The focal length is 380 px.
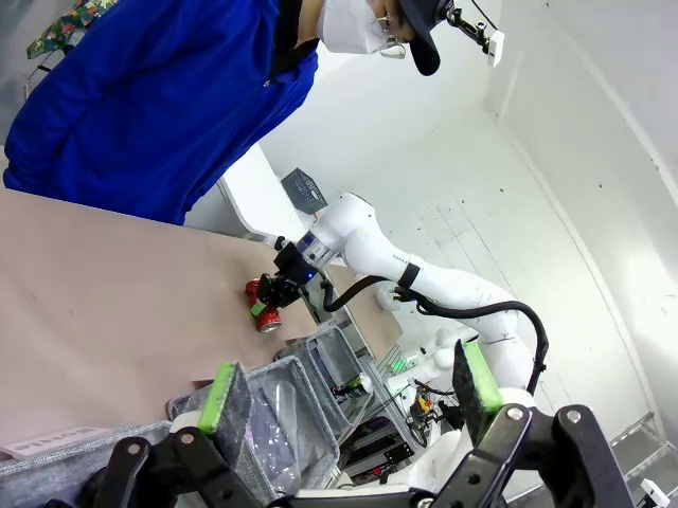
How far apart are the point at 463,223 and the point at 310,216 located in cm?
168.0

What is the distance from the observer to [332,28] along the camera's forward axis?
1.857 feet

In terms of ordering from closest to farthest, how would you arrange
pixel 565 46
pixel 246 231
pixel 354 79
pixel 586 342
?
1. pixel 246 231
2. pixel 565 46
3. pixel 354 79
4. pixel 586 342

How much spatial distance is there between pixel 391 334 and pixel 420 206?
54.15 inches

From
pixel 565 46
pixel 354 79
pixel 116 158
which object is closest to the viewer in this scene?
pixel 116 158

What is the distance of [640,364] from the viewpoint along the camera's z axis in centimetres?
283.8

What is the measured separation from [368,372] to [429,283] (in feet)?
4.618

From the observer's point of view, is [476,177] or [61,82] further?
[476,177]

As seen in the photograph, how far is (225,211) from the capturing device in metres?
1.289

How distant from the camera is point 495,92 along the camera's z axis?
2.858 metres

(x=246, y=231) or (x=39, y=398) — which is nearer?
(x=39, y=398)

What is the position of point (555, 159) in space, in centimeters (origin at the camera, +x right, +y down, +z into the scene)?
(170.1, -79.0, 262.8)

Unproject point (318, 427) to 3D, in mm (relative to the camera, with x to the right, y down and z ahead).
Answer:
(-41, 328, 705)

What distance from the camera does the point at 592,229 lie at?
8.787 feet

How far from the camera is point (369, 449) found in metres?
2.245

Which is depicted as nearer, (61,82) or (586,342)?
(61,82)

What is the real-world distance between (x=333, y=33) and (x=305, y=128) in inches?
91.24

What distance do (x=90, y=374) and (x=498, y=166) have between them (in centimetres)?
354.8

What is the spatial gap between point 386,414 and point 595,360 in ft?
7.851

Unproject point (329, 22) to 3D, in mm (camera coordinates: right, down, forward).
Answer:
(-15, -396, 559)

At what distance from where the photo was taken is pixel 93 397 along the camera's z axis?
37.8 cm

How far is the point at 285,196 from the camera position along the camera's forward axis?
178.3 cm

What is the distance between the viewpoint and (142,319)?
538mm
